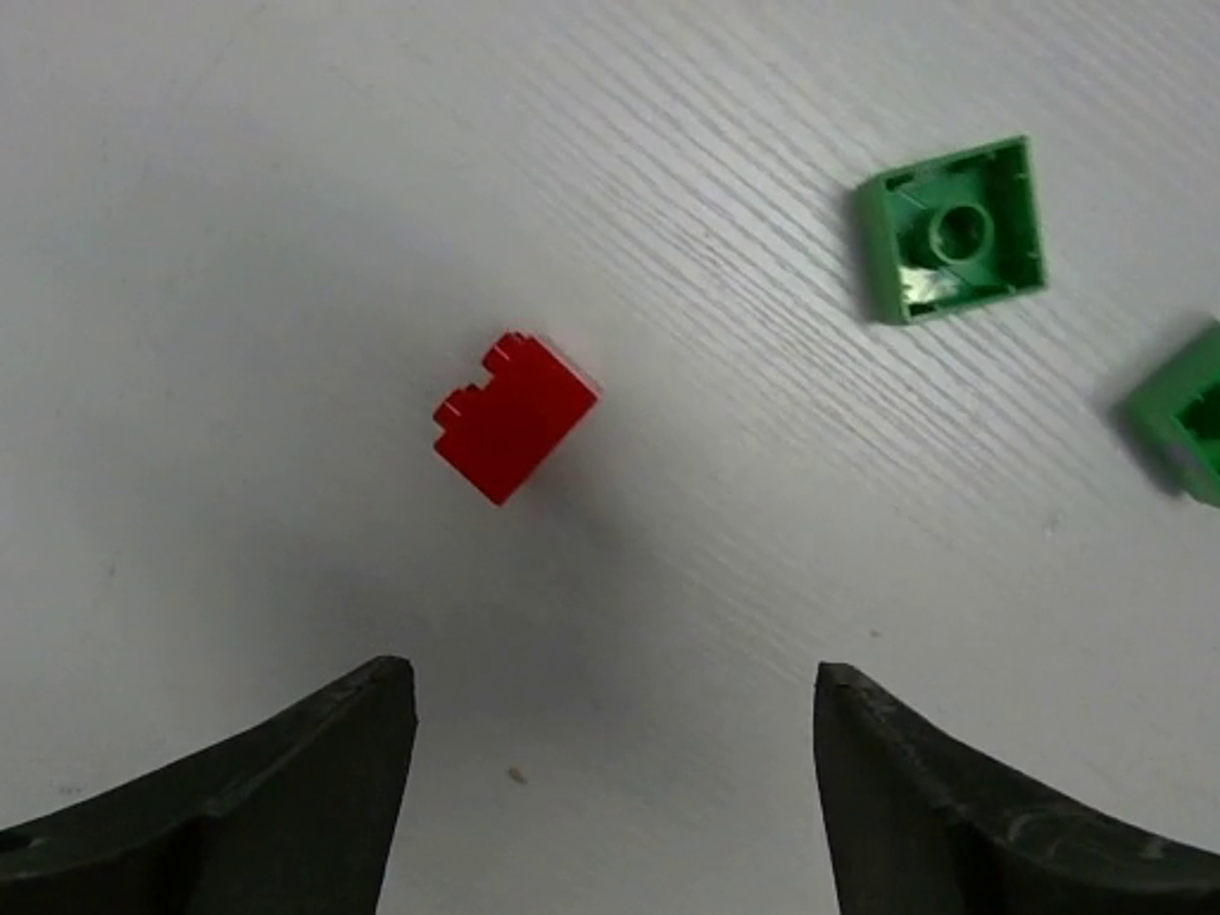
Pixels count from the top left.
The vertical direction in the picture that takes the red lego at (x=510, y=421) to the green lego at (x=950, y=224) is up.
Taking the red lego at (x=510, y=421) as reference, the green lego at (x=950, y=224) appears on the right side in the photo.
